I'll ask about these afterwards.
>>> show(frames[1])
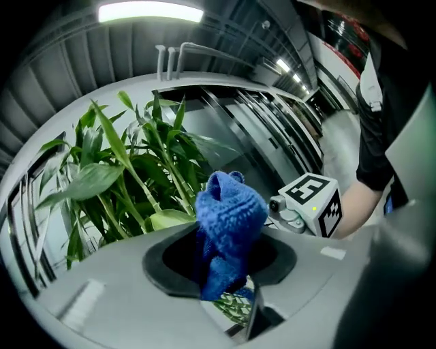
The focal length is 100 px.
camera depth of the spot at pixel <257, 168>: 117 centimeters.
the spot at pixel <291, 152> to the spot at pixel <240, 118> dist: 103 centimeters.
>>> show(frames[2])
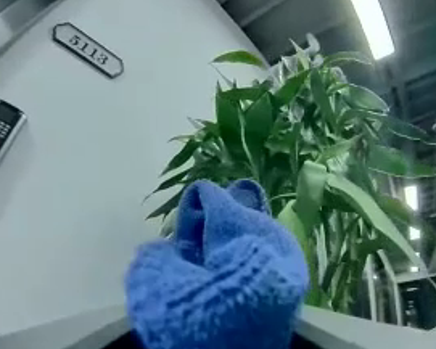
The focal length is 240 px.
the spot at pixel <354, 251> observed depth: 40 centimeters.
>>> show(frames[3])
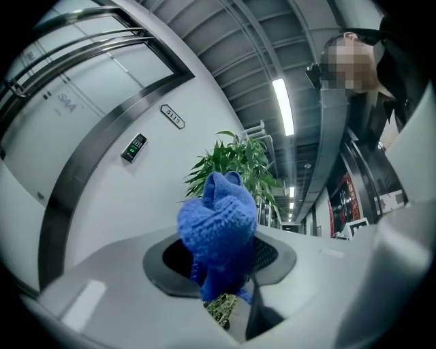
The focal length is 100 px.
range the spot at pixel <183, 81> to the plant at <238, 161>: 109 centimeters.
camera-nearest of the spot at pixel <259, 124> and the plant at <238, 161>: The plant at <238, 161>.
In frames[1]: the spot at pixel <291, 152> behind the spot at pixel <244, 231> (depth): 143 centimeters.
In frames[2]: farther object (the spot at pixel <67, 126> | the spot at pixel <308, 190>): The spot at pixel <67, 126>.
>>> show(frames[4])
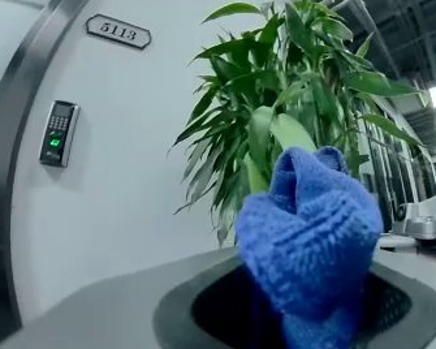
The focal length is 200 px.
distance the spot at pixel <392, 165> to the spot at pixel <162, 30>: 307 centimeters.
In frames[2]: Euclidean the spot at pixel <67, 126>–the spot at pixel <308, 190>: 60 centimeters.
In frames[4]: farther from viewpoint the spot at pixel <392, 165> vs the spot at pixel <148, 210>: The spot at pixel <392, 165>.
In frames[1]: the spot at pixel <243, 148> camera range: 120 centimeters.
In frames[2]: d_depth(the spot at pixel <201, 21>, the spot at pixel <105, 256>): 90 centimeters.
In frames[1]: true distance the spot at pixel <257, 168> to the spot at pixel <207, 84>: 143 centimeters.
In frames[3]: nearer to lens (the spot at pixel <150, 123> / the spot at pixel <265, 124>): The spot at pixel <150, 123>.
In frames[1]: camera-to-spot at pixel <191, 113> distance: 112 centimeters.
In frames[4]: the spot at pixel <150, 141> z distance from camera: 69 centimeters.
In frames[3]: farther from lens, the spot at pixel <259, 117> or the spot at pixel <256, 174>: The spot at pixel <259, 117>.
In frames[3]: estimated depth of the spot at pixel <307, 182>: 327 centimeters.
